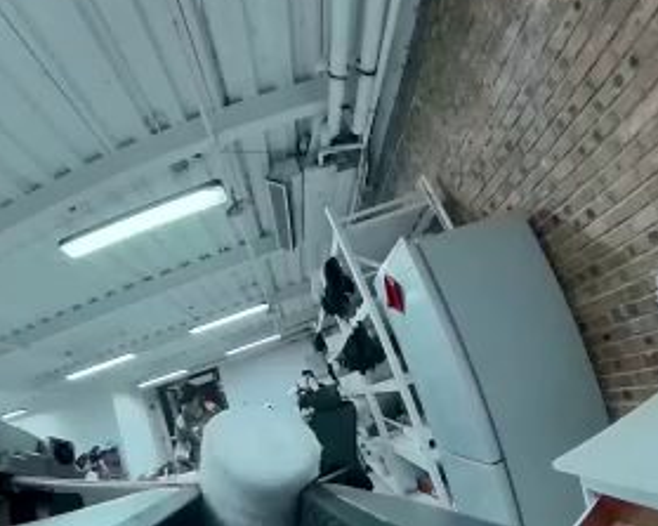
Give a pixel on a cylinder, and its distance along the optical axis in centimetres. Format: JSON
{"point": [255, 503], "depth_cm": 8}
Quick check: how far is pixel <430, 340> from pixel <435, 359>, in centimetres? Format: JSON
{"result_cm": 8}
